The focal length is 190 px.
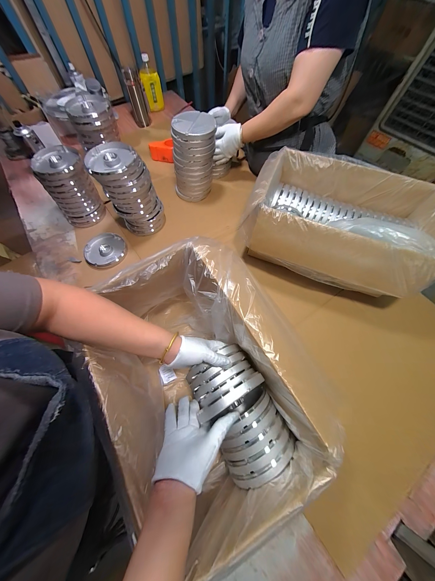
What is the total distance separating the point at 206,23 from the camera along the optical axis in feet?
4.823

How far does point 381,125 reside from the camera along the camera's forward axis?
1.257m

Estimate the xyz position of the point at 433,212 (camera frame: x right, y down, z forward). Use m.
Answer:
(0.553, -0.201, 0.487)

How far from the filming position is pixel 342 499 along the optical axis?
0.375 metres

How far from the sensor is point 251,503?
28.3cm

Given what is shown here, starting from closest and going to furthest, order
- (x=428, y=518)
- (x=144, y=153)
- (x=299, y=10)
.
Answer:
(x=428, y=518)
(x=299, y=10)
(x=144, y=153)

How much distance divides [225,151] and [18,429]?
0.848 meters

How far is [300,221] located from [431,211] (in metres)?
0.362

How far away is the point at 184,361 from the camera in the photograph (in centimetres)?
33.9

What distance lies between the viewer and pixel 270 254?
0.517 m

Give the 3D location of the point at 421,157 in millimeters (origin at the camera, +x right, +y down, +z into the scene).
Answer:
(1297, -842, 1205)

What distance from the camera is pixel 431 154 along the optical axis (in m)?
1.163

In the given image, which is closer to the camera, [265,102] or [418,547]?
[418,547]

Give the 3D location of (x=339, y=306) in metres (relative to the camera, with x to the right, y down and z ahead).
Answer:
(0.370, 0.047, 0.575)

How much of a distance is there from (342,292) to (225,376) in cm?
46.4

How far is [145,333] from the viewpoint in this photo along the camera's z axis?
32.0 centimetres

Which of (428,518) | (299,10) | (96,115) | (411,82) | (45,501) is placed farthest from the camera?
(411,82)

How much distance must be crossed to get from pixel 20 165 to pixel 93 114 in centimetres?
53.0

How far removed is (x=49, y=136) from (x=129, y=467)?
1147 mm

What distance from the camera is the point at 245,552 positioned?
234 mm

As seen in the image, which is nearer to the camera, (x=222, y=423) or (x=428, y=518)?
(x=222, y=423)

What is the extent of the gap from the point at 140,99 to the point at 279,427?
51.90 inches

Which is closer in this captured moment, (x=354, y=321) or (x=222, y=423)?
(x=222, y=423)
